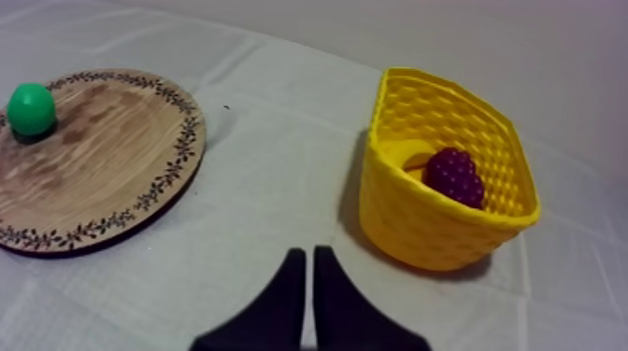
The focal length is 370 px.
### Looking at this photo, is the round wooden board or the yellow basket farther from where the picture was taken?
the yellow basket

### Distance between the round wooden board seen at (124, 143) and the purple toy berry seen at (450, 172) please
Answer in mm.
364 mm

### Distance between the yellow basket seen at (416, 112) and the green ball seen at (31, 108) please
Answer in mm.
462 mm

